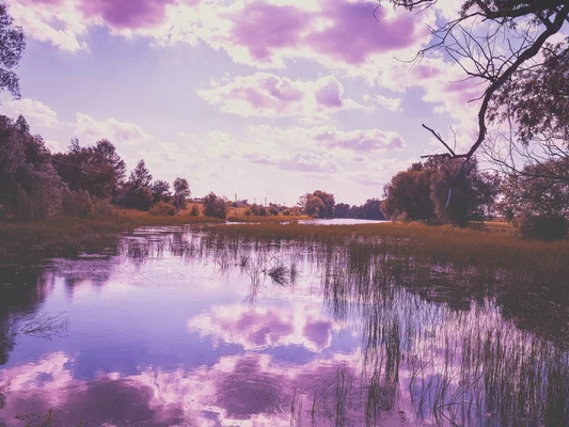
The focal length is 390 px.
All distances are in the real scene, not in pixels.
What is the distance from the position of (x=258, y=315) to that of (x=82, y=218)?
31798 mm

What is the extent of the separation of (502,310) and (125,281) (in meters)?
9.71

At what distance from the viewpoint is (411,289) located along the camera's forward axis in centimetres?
1047

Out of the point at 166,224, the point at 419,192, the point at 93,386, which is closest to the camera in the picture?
the point at 93,386

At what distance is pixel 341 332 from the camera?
709 centimetres

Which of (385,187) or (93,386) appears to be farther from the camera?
(385,187)

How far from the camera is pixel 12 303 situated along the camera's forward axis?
810 centimetres

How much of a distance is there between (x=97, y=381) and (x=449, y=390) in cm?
429

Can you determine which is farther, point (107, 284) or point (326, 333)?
point (107, 284)

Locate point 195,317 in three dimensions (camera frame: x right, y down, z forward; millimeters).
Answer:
(-1767, 2082, 7878)

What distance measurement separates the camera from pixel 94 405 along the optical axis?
4.21 metres

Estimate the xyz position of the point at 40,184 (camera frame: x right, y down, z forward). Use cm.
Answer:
(-1752, -210, 2866)

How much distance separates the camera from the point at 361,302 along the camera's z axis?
30.3ft

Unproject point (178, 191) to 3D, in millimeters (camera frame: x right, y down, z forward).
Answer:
(-21351, -4428, 79913)

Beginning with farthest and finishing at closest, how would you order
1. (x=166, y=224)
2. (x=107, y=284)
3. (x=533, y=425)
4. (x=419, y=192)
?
(x=419, y=192) → (x=166, y=224) → (x=107, y=284) → (x=533, y=425)

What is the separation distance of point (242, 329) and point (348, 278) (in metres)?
5.32

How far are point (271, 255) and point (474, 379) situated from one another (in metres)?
13.1

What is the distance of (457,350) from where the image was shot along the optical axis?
6.09m

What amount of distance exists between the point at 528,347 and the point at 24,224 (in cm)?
2571

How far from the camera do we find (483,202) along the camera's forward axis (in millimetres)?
53050

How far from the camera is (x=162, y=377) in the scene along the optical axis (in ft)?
16.4

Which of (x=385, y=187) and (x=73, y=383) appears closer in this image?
(x=73, y=383)

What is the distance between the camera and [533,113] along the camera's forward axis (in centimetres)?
791
